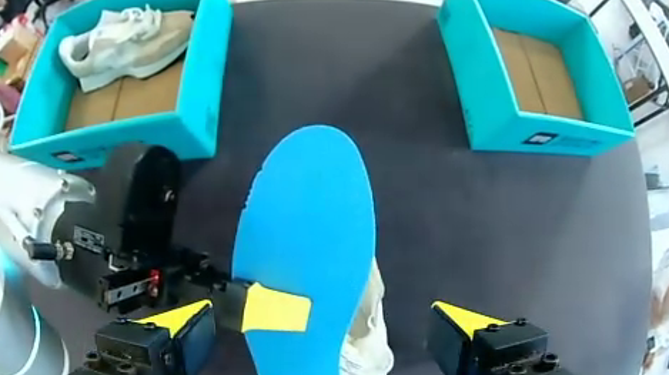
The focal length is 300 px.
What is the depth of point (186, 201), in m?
0.422
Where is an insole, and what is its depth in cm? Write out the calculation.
Position in the image: (307, 221)
Opposite edges: (233, 269), (361, 296)
Apparent size = sqrt((361 - 233)^2 + (296 - 269)^2) = 131 px
True size: about 8.2 cm
Depth = focal length * true size / apparent size = 300 * 8.2 / 131 = 18.8 cm
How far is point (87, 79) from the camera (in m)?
0.411
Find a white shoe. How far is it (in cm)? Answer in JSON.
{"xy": [367, 342], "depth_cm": 30.1}
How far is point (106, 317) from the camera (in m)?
0.381
